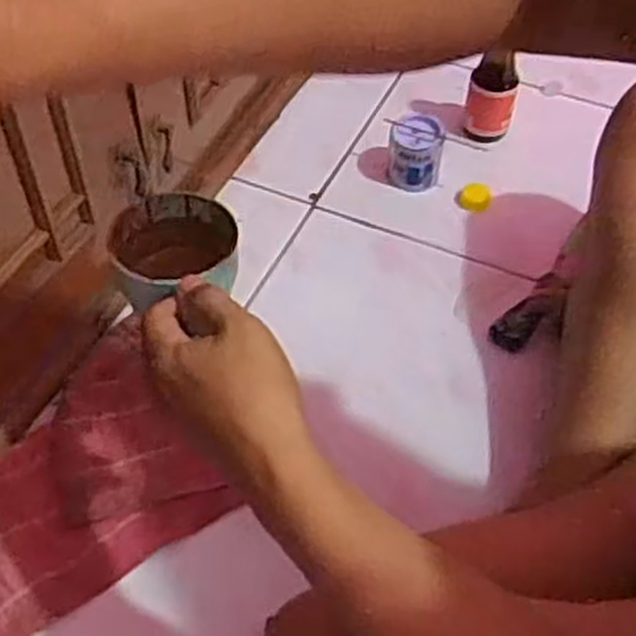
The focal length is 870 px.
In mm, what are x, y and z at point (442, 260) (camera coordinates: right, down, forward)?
(127, -59, 890)

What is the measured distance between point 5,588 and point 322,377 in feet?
1.027

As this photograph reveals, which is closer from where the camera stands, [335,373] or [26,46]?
[26,46]

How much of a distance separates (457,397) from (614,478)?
0.606 feet

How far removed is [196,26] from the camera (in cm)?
31.1

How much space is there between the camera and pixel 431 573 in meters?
0.410

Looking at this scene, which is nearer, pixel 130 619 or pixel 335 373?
pixel 130 619

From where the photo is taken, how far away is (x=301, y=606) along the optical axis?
462mm

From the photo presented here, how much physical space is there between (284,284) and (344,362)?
0.103 meters

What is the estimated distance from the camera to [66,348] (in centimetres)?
77.6

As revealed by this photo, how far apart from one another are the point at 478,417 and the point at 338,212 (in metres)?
0.268

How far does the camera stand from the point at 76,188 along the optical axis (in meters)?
0.711

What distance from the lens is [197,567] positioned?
2.181 feet

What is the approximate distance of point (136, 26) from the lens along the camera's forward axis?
0.302 metres

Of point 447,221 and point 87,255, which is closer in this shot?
point 87,255

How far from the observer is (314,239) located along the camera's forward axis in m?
0.889

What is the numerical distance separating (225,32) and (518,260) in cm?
62.4

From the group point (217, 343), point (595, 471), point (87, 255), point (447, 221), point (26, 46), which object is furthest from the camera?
point (447, 221)

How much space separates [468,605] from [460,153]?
611 mm

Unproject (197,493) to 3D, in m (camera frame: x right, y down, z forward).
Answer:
(-0.096, 0.140, 0.701)

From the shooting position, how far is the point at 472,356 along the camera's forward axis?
82.1 cm

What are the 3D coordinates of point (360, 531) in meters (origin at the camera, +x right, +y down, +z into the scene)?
(0.020, 0.100, 0.414)

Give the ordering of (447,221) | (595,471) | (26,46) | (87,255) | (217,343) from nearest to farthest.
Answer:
(26,46) → (217,343) → (595,471) → (87,255) → (447,221)
